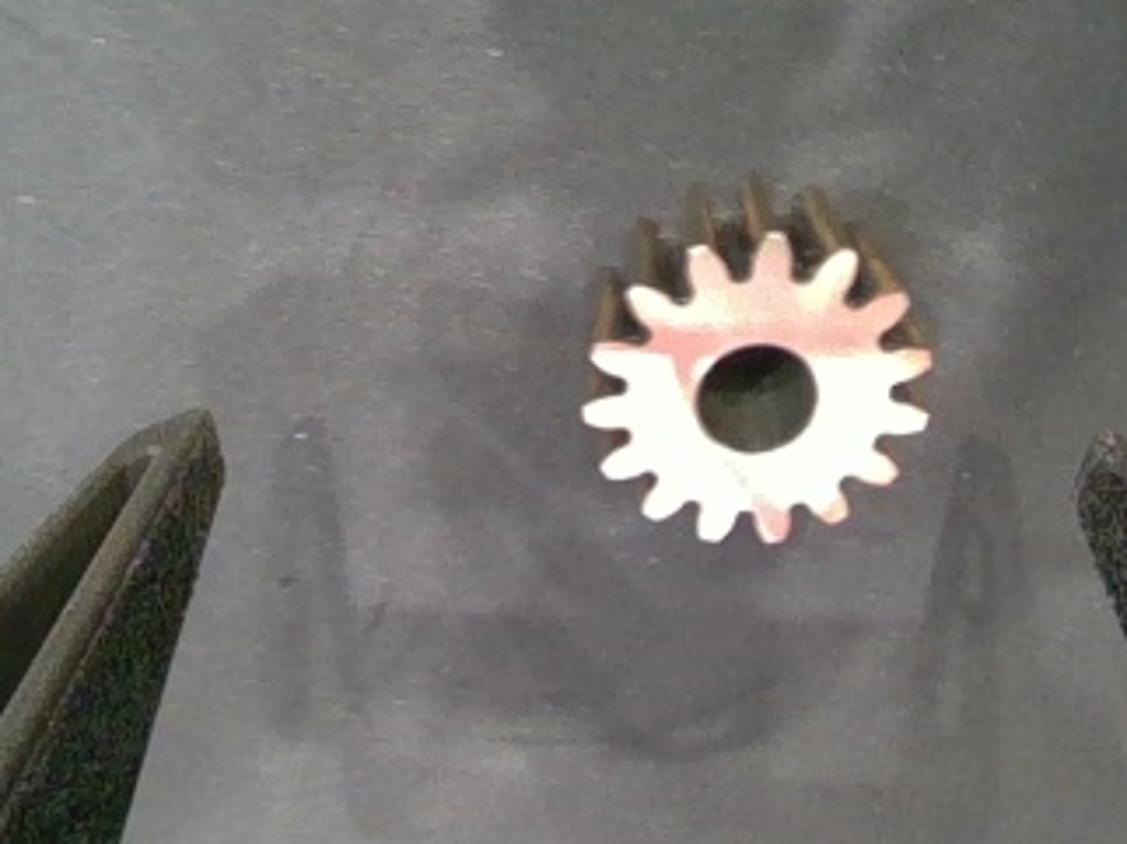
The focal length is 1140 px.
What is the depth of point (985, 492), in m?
0.175
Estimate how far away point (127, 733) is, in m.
0.101
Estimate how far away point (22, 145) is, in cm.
15.2
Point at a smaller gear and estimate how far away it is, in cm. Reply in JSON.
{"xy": [754, 358], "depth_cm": 14.8}
